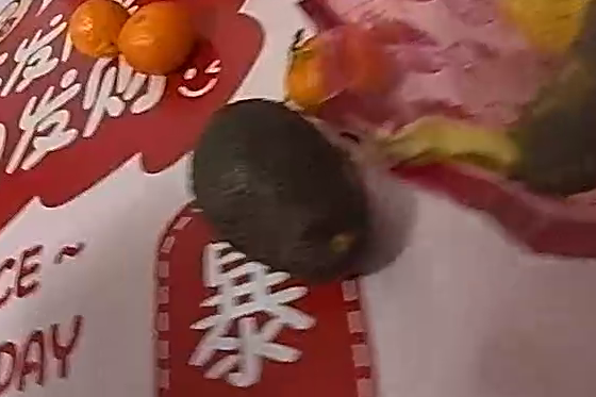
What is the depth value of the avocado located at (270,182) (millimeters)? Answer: 225mm.
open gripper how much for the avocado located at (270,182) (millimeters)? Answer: 52mm.
